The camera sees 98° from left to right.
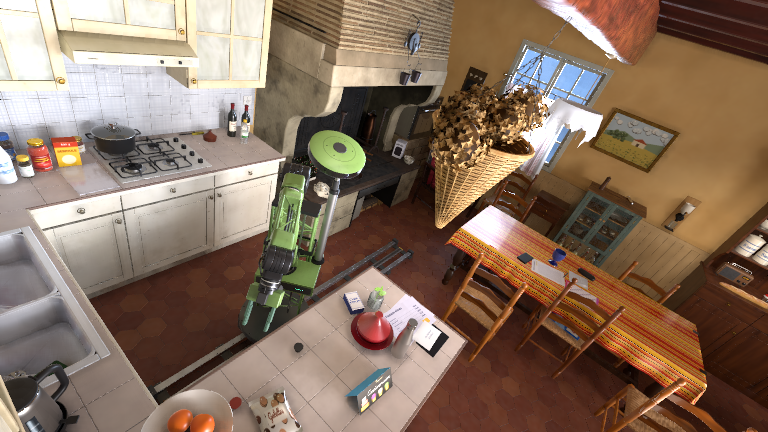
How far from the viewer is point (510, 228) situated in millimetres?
3432

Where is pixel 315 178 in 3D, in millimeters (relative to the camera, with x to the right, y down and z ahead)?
(-722, -395, 3553)

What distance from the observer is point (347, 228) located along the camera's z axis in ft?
12.894

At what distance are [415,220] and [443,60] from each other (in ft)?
6.426

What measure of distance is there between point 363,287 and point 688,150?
393.5cm

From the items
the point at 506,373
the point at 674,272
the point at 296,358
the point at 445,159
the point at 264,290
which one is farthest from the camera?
the point at 674,272

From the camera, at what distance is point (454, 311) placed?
3.333 metres

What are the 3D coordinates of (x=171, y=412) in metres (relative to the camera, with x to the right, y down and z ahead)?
(-0.718, 0.664, 1.139)

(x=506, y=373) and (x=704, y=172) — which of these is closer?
(x=506, y=373)

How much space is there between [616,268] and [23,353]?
5393mm

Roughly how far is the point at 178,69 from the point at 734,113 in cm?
503.1

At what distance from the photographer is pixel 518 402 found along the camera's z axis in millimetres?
2707

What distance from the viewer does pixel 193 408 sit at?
117.0cm

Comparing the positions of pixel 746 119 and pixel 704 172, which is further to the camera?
pixel 704 172

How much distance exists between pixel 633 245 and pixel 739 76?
1975 millimetres

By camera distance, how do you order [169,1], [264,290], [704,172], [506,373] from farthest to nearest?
[704,172] > [506,373] > [169,1] > [264,290]

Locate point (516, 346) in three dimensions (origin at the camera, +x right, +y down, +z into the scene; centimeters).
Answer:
(122.5, 120.7, 311.8)

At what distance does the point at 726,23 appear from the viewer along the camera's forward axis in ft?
7.821

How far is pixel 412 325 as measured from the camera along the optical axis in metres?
1.551

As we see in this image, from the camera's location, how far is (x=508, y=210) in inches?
176.89

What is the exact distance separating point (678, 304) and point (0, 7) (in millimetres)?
5779

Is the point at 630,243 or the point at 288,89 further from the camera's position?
the point at 630,243

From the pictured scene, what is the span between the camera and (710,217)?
145.05 inches
